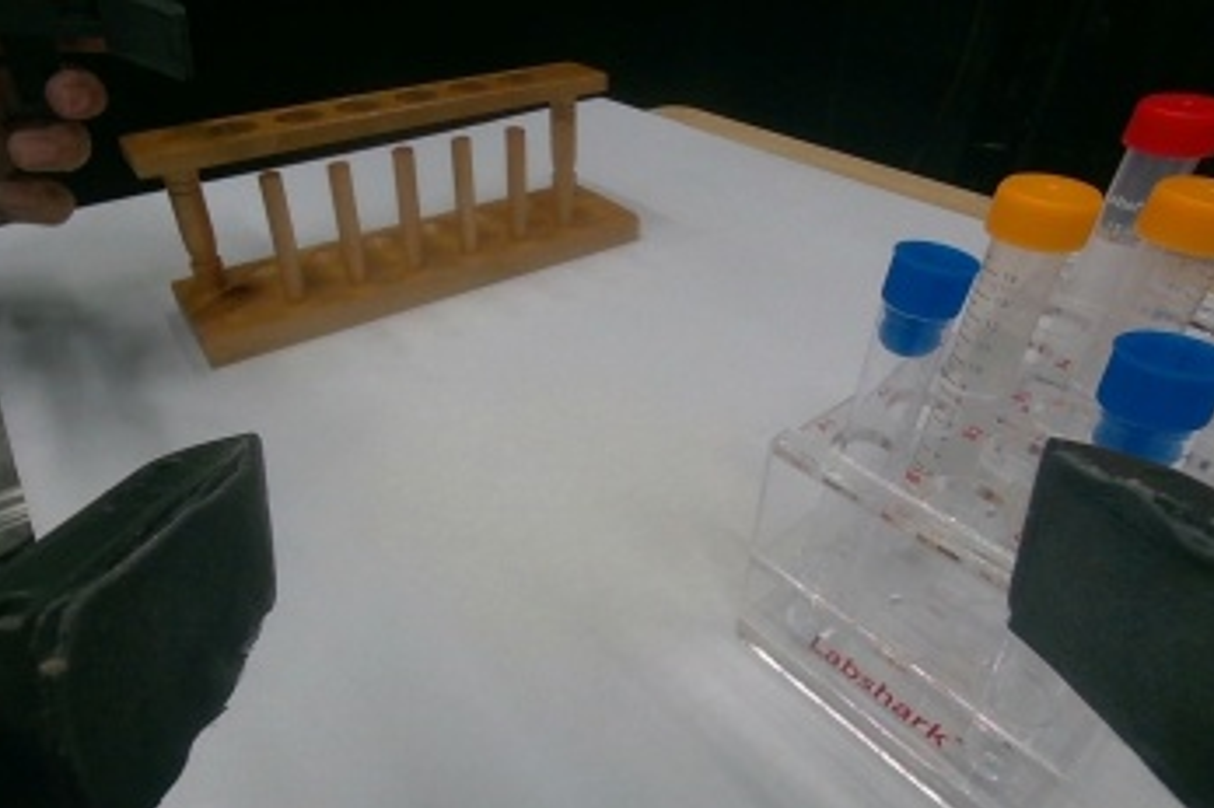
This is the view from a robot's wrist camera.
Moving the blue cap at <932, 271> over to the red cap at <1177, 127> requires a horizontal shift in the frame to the right.
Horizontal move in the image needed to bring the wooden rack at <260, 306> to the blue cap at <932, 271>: right.
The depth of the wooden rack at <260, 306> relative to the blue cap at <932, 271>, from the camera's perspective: farther.
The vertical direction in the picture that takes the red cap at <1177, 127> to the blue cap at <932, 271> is down.
